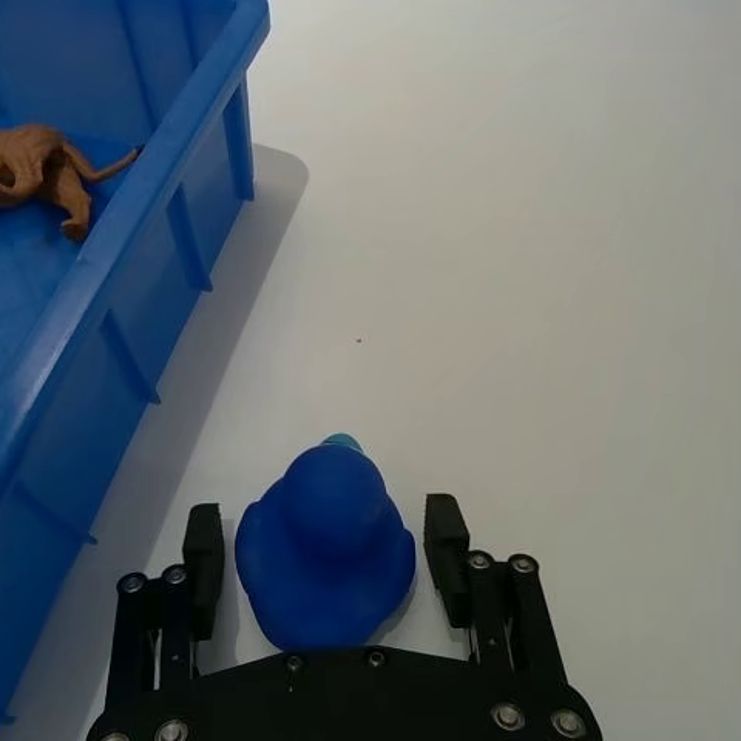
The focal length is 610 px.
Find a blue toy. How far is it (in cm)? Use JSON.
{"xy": [326, 548], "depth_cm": 14.0}
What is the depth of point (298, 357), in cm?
21.1
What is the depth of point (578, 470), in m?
0.19
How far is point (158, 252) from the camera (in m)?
0.18
